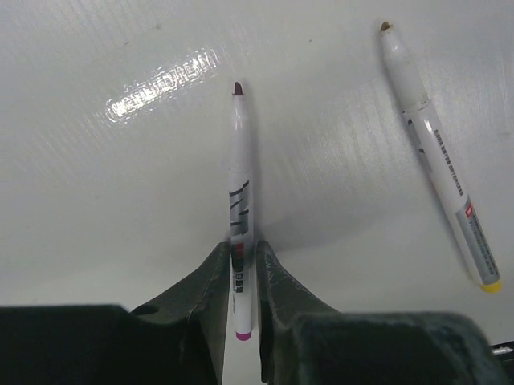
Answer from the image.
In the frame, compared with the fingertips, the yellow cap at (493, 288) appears lower.
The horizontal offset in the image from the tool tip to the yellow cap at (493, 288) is 11.7 cm right.
